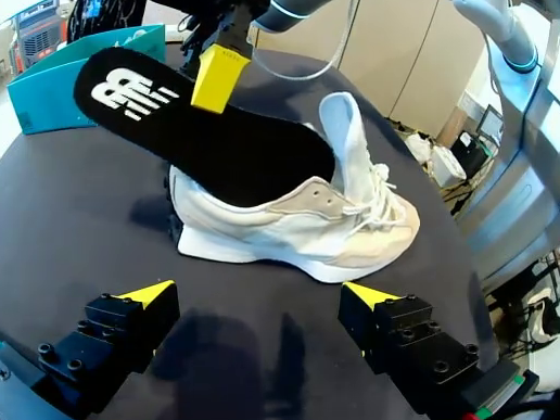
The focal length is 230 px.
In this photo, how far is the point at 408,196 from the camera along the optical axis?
373mm

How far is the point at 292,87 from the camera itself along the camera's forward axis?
0.554 m

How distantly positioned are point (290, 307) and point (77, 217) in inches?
10.87

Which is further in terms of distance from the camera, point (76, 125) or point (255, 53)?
point (255, 53)

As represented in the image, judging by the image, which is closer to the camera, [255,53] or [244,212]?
[244,212]

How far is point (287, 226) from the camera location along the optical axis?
0.186 metres

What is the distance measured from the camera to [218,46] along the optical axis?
10.3 cm

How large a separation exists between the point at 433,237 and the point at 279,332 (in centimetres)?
29.8

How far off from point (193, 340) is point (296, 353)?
3.76 inches

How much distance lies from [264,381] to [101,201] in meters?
0.278

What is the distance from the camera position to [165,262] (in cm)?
21.1

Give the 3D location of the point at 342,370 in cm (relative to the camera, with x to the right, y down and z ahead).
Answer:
(6.5, 16.0, 18.2)

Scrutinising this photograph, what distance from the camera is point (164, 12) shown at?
1.398 m

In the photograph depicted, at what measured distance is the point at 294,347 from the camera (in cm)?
19.0

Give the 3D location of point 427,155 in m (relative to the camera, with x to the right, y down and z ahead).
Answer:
(1.529, -0.529, 1.969)

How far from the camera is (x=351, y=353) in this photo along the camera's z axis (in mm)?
195

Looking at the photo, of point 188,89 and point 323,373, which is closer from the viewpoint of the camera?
point 188,89

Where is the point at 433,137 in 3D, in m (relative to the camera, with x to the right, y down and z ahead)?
(2.126, -0.946, 2.514)

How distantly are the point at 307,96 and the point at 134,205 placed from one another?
0.485m

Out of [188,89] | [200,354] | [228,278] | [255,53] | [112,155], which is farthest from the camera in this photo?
[255,53]

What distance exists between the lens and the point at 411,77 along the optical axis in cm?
187.9

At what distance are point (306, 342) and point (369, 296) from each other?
0.144 metres

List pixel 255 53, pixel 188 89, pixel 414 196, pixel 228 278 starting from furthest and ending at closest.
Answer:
pixel 255 53
pixel 414 196
pixel 228 278
pixel 188 89
